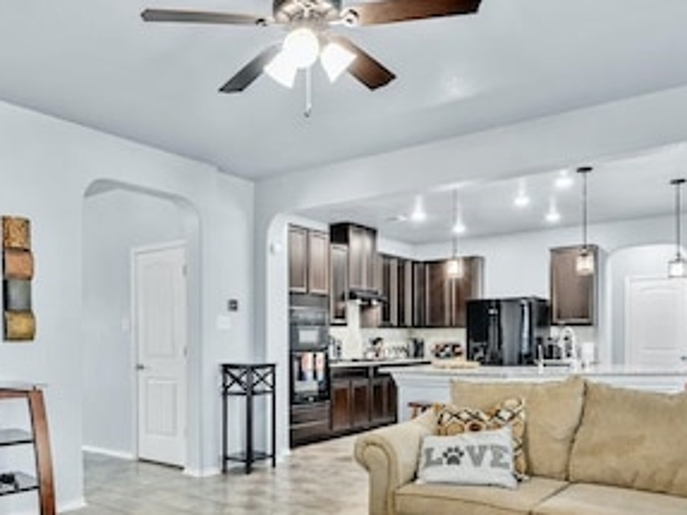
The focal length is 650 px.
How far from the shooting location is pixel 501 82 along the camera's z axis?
394 cm

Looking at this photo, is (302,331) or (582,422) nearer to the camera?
(582,422)

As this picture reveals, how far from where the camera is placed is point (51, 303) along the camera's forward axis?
4.06 m

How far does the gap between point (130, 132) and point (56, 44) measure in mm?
1396

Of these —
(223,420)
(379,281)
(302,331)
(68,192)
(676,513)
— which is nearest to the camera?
(676,513)

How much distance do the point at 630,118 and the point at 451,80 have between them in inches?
46.8

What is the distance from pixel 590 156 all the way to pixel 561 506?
7.75ft

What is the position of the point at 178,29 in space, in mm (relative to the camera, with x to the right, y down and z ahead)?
(-780, -1031, 3086)

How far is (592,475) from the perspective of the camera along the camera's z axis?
10.6 feet

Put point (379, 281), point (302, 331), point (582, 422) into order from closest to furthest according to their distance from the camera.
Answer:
1. point (582, 422)
2. point (302, 331)
3. point (379, 281)

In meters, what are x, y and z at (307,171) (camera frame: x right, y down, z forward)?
(-0.34, -0.70, 5.67)

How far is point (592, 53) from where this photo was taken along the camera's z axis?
11.9ft

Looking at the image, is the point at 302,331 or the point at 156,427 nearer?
the point at 156,427

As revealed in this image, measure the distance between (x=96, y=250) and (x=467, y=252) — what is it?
5.32 m

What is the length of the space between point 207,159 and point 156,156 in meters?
0.43

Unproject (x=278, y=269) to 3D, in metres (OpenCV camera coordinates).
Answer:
(-0.63, 0.13, 6.12)

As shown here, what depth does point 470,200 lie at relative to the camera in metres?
7.06

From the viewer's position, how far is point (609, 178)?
647cm

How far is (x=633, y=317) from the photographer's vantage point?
29.7 feet

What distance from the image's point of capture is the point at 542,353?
8.74 meters

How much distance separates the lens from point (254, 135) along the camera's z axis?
4706mm

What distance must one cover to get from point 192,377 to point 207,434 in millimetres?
494

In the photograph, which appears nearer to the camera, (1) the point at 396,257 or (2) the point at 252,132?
(2) the point at 252,132
